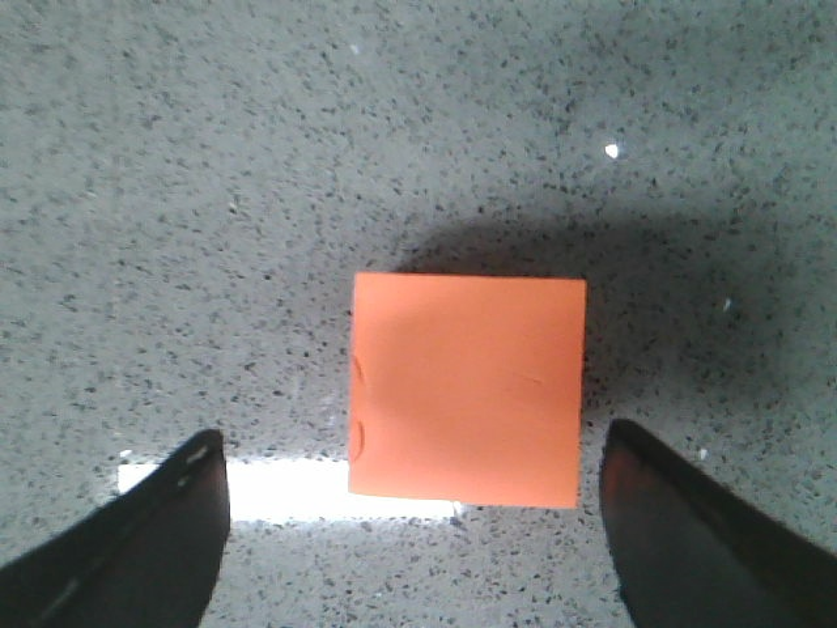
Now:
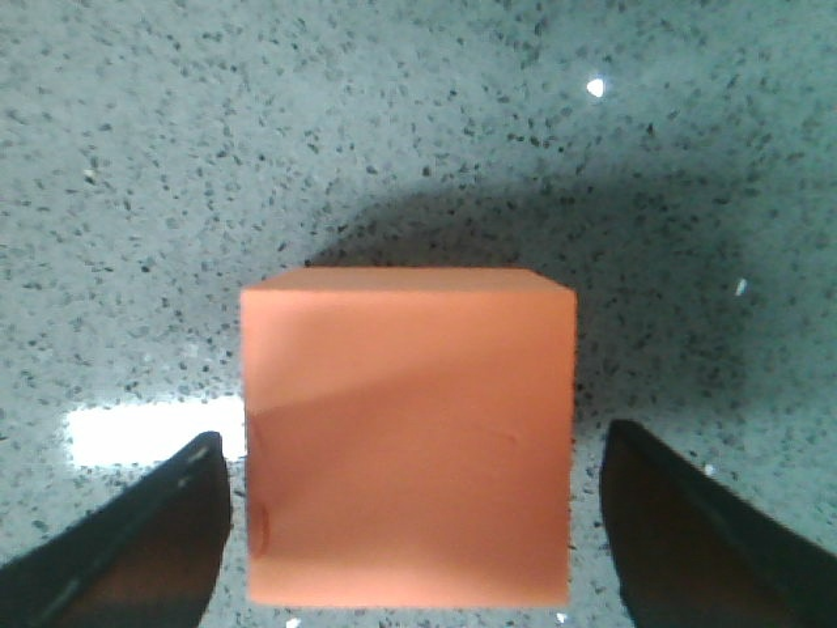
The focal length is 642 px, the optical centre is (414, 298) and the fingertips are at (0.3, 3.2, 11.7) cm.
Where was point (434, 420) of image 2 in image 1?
[483, 367]
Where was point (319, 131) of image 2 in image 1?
[402, 179]
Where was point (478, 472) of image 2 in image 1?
[513, 404]
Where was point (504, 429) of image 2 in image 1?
[533, 376]
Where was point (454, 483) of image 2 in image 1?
[496, 411]
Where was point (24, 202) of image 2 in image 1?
[183, 225]
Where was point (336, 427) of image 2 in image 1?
[414, 370]
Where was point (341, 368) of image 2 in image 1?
[420, 329]
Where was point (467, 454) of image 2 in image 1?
[506, 391]
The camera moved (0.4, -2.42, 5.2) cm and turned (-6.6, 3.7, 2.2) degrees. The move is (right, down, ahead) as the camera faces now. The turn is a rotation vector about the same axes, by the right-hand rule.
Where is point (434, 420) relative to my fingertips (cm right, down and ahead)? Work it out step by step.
Match in image 1: (483, 367)
Lens distortion: small
Corrected for the turn = (483, 367) rotated by (6.6, -3.7, -2.2) degrees = (442, 291)
Disparity in y = 291 - 420 = -129 px
Pixels from centre = 291 - 298 = -7 px
Depth = (focal length * move down - pixels from centre * move ahead) / disparity = (642 * (-2.42) - (-7) * 5.2) / (-129) = (-1553.64 - (-36.4)) / (-129) = -1517.24 / (-129) = 11.8 cm
Right of the camera = (x - centre x) * depth / focal length = (434 - 414) * 11.8 / 642 = 0.4 cm
Down from the camera = (y - centre y) * depth / focal length = (420 - 298) * 11.8 / 642 = 2.2 cm
From the fingertips = (right, down, depth) - fingertips = (0.4, 2.2, 11.8) - (0.3, 3.2, 11.7) = (0.1, -1.0, 0.1) cm
Between the fingers? yes
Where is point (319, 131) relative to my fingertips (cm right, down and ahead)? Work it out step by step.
Match in image 1: (402, 179)
Lens distortion: small
Corrected for the turn = (402, 179) rotated by (6.6, -3.7, -2.2) degrees = (353, 101)
Disparity in x = 353 - 319 = 34 px
Pixels from centre = 353 - 414 = -61 px
Depth = (focal length * move right - pixels from centre * move ahead) / disparity = (642 * 0.4 - (-61) * 5.2) / 34 = (256.8 - (-317.2)) / 34 = 574 / 34 = 16.9 cm
Right of the camera = (x - centre x) * depth / focal length = (319 - 414) * 16.9 / 642 = -2.5 cm
Down from the camera = (y - centre y) * depth / focal length = (131 - 298) * 16.9 / 642 = -4.4 cm
From the fingertips = (right, down, depth) - fingertips = (-2.5, -4.4, 16.9) - (0.3, 3.2, 11.7) = (-2.8, -7.6, 5.2) cm
Between the fingers? no
